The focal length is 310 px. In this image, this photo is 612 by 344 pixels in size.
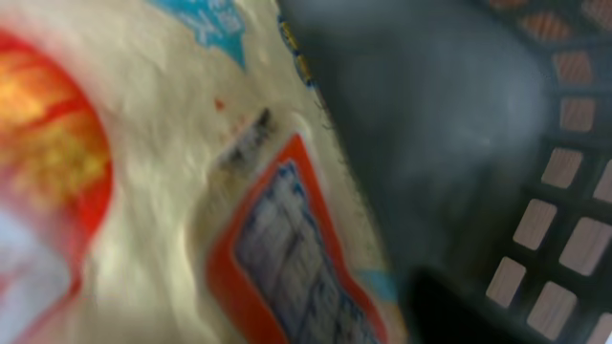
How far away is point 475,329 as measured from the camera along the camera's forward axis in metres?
0.07

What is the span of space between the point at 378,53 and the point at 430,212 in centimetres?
8.8

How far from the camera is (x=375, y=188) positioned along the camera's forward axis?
0.15 meters

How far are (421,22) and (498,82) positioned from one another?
0.06 m

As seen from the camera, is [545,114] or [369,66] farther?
[545,114]

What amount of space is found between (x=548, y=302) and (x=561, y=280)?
13mm

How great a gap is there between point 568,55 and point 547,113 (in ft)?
0.11

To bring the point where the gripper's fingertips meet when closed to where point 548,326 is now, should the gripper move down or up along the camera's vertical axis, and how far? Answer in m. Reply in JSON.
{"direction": "down", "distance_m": 0.042}

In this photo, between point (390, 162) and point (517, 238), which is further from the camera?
point (517, 238)

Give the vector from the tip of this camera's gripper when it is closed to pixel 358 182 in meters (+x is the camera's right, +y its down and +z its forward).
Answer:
(0.025, -0.029, 0.052)

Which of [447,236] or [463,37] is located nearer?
[463,37]

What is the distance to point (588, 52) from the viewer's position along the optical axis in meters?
0.13

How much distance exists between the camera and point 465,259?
0.18m

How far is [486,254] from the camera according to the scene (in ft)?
0.59

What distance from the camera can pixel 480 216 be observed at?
0.18 m

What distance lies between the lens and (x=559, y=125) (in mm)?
159

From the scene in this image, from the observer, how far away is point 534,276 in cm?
16.0

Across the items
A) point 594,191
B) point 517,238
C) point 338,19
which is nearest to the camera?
point 338,19

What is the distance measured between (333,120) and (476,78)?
79 mm

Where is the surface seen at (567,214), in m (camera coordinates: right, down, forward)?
(0.130, 0.021, 0.154)

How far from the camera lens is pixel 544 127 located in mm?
164

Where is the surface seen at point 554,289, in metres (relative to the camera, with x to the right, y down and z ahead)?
(0.122, 0.058, 0.152)

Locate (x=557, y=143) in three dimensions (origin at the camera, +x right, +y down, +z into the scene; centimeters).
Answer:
(13.1, -1.5, 16.1)

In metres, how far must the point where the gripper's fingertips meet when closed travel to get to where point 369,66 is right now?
0.09

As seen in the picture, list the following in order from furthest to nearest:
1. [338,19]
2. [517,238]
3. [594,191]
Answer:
1. [517,238]
2. [594,191]
3. [338,19]

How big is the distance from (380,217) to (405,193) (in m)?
0.02
